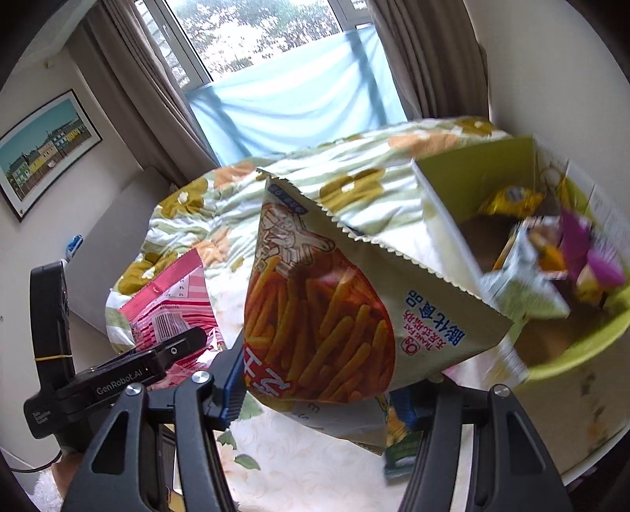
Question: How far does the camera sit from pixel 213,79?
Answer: 107.3 centimeters

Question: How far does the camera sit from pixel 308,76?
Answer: 109.2 centimeters

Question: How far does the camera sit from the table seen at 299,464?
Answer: 21.7 centimeters

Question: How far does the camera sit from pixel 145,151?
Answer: 117.8 centimeters

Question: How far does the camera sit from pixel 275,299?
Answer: 7.8 centimeters

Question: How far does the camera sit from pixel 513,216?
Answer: 25.0 centimeters

